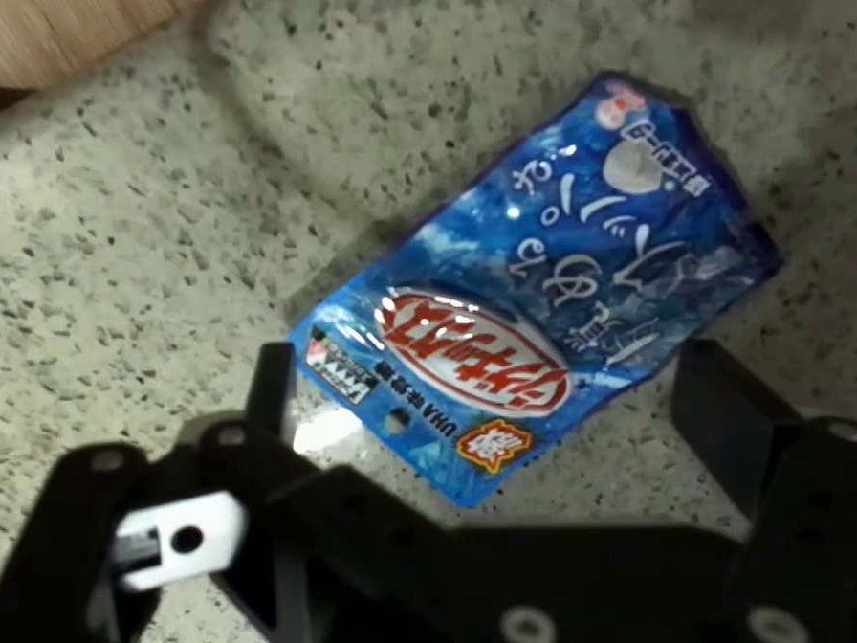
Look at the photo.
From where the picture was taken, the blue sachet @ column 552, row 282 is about 189 millimeters away.
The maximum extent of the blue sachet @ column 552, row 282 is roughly 118 millimeters.
